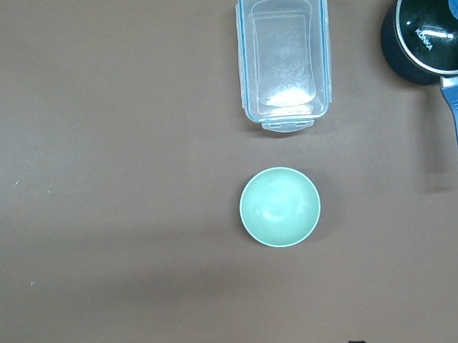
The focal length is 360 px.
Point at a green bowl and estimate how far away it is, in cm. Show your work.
Position in the image: (279, 203)
Edges: (239, 206), (319, 206)
Apparent size = 319 - 239 = 80 px
Real size ~ 13.9 cm
Distance = focal length * real size / apparent size = 360 * 13.9 / 80 = 62.5 cm
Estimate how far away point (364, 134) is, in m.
0.63
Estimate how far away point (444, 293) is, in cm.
65.8
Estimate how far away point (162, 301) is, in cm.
66.3
